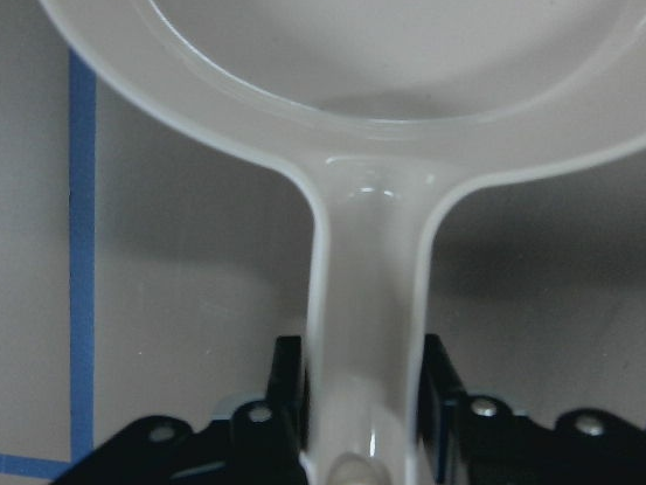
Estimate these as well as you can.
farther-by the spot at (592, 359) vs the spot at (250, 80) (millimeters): 30
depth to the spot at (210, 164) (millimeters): 202
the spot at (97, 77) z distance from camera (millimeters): 195
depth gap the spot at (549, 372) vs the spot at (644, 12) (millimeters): 40
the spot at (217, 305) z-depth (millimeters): 215
